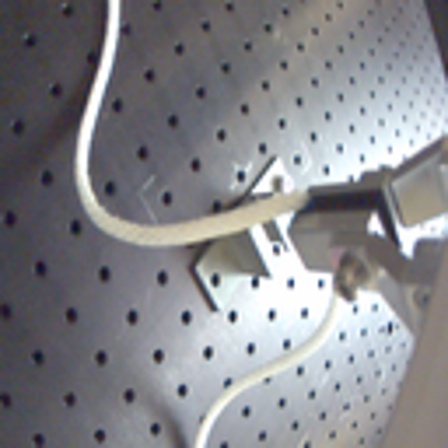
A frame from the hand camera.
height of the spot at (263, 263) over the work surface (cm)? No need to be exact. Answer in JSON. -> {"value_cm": 3}
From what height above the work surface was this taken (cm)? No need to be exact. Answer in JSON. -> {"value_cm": 19}
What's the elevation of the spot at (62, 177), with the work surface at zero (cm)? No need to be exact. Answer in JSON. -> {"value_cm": 0}
